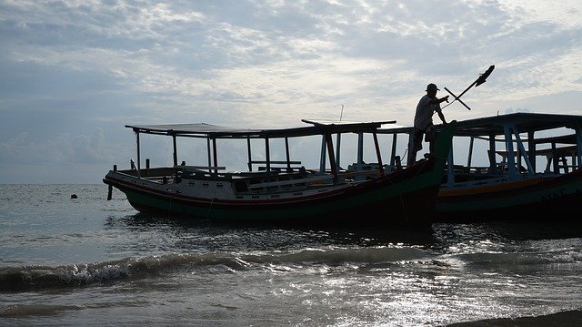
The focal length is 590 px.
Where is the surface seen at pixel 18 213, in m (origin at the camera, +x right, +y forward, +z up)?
(-14.82, 32.22, -2.72)

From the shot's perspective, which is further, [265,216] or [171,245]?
[265,216]

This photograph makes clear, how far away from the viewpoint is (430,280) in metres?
9.03

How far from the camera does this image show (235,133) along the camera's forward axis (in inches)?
773

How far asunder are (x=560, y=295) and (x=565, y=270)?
2.26m

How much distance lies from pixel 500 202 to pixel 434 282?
986cm

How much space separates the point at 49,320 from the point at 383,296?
4.14 metres

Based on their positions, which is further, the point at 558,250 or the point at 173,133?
the point at 173,133

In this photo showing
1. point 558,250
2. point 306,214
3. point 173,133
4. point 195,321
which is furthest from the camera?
point 173,133

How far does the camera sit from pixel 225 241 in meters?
14.8

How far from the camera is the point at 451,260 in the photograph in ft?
35.5

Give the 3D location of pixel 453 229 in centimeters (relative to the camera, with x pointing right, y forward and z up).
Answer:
(471, 1717, -190)

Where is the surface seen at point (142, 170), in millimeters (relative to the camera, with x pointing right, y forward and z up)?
(-6345, 25266, -310)

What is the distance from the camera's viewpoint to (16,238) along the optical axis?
17.5 m

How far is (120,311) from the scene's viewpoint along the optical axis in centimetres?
715

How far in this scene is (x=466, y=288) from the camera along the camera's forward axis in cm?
834

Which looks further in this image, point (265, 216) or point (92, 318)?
point (265, 216)

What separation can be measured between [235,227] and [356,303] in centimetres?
1082

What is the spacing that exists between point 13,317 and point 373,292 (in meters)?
4.55

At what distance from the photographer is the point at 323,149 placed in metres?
20.0

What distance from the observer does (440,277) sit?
923 cm

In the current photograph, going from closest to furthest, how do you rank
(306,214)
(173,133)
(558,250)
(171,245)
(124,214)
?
(558,250) < (171,245) < (306,214) < (173,133) < (124,214)

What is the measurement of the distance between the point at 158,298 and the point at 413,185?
30.9 ft
